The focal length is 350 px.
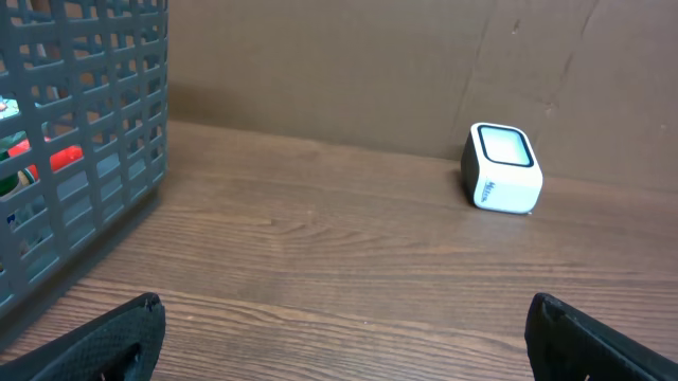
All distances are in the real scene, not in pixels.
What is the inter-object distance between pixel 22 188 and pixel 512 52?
0.615 meters

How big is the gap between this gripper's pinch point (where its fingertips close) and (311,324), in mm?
211

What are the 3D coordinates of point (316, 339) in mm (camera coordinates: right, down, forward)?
(-20, 120, 279)

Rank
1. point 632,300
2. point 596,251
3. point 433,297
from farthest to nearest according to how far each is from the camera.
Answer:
point 596,251
point 632,300
point 433,297

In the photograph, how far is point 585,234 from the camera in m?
0.466

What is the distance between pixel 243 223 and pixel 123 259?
0.397 ft

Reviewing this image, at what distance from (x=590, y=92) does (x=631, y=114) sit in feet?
0.279

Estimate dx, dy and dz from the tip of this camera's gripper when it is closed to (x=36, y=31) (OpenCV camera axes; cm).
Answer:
(-17.8, -12.9, 10.6)

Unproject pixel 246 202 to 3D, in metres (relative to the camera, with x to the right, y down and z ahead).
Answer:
(-0.118, 0.014, 0.433)

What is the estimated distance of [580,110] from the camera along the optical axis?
573 mm

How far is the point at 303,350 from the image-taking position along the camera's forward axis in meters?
0.268

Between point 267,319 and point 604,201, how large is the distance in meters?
0.573

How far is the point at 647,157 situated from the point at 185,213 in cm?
75.5

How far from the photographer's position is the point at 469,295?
0.341 metres

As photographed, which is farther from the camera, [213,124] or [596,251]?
[213,124]

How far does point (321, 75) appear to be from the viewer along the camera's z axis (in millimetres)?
584

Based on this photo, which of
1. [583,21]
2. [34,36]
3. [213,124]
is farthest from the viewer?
[213,124]

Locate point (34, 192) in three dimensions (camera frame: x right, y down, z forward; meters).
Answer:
(-0.211, 0.000, 0.235)

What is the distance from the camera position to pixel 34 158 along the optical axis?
0.226m

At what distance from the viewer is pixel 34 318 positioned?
0.261m

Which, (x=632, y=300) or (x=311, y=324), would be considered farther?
(x=632, y=300)

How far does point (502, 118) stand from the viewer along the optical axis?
23.22 inches

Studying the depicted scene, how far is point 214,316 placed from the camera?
0.931 ft

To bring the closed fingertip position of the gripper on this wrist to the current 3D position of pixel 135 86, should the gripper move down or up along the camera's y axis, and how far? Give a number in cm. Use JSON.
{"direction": "up", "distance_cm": 13.2}

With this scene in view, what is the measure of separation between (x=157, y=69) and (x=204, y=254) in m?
0.188

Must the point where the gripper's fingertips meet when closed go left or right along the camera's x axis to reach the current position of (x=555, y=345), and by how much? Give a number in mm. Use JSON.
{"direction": "right", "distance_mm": 49}

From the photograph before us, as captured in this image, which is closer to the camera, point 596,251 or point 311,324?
point 311,324
